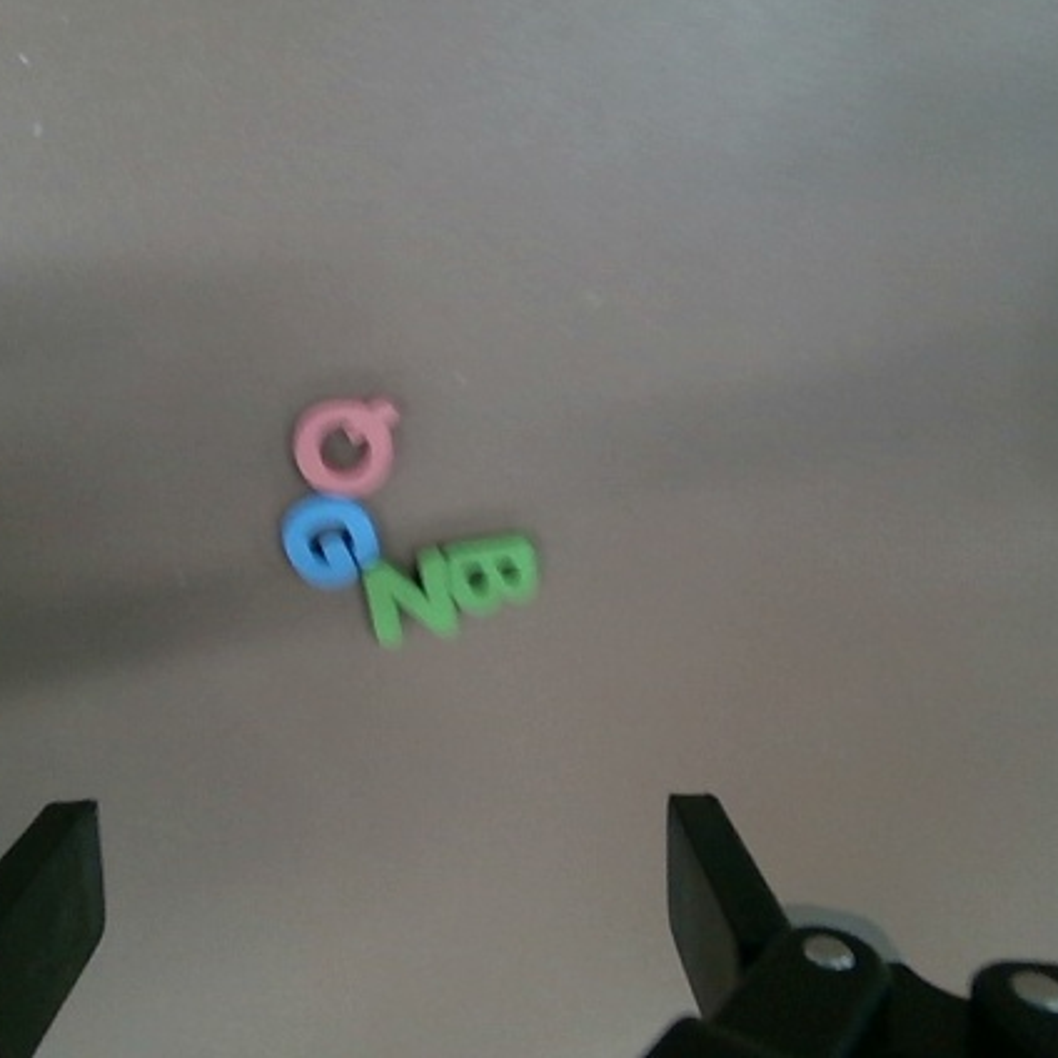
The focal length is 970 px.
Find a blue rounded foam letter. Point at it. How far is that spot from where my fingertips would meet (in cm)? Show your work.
Where the fingertips would meet: at (384, 814), depth ≈ 16.4 cm
Blue rounded foam letter: at (328, 532), depth ≈ 34.4 cm
Ahead = object depth − fingertip depth = 34.4 − 16.4 = 18.0 cm
Right of the fingertips ≈ -3.2 cm
Down from the fingertips ≈ -3.5 cm
Straight-line distance = √(ahead² + right² + down²) = √(18.0² + (-3.2)² + (-3.5)²) = 18.6 cm
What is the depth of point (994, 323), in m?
0.347
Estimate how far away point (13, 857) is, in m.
0.128
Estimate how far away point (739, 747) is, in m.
0.389
